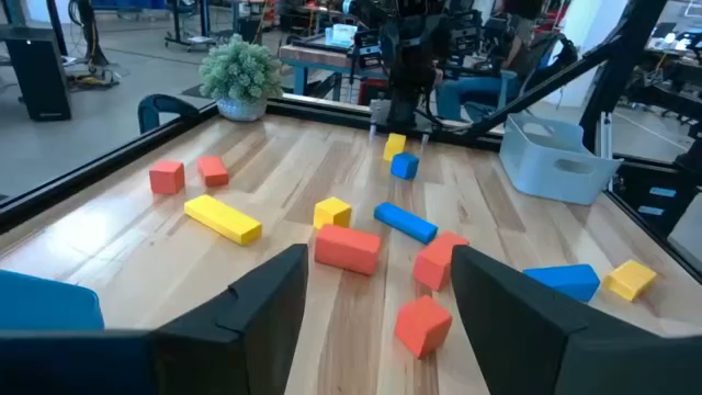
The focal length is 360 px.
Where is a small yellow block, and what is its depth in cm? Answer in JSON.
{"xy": [632, 275], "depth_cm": 38.0}
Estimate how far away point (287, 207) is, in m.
0.440
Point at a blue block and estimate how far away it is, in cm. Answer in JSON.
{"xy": [388, 213], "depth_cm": 43.4}
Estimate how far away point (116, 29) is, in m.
5.272
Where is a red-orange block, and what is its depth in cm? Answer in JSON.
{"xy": [422, 324], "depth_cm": 26.7}
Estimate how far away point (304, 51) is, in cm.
169.4
